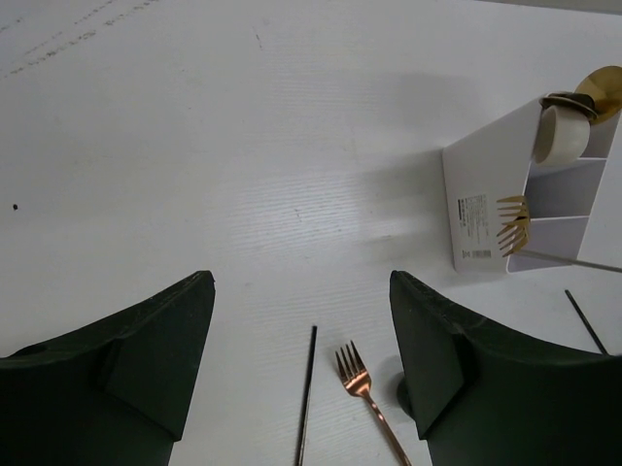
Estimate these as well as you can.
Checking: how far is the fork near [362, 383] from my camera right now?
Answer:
36.1 centimeters, roughly.
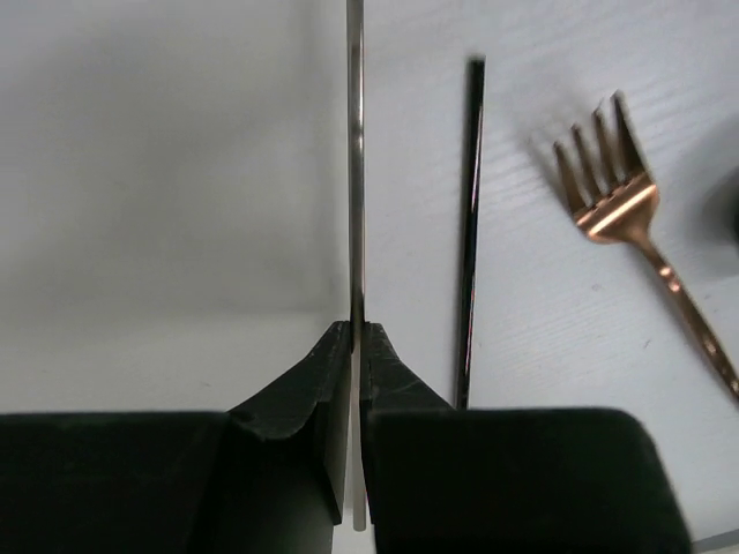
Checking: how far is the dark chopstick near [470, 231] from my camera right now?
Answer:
14.8 centimeters, roughly.
